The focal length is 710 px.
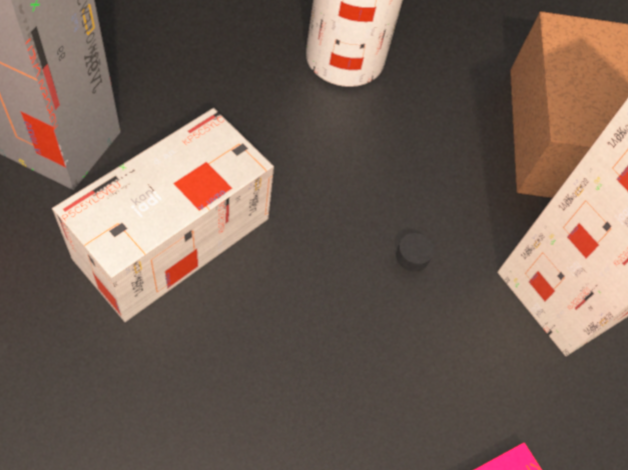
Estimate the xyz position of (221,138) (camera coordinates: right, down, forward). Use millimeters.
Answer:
(-61, -64, 468)

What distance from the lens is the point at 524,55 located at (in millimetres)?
589

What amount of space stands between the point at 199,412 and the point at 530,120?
0.326m

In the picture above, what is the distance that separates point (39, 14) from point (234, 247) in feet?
0.656

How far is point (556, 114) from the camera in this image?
0.513m

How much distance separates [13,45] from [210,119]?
131mm

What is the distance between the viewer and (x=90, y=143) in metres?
0.508

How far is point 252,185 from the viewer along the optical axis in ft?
1.513

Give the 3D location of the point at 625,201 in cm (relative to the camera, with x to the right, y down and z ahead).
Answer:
(16.5, -1.8, 38.7)

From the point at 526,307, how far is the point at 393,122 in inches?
7.08

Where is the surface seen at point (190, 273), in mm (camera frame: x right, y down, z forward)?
(-85, 27, 490)

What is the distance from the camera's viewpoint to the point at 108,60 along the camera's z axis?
57.9 centimetres

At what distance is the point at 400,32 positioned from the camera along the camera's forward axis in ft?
2.069

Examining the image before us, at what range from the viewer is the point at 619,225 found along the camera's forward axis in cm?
39.8

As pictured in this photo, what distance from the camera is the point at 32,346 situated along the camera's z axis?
0.454 metres

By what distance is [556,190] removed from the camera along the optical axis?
1.805ft
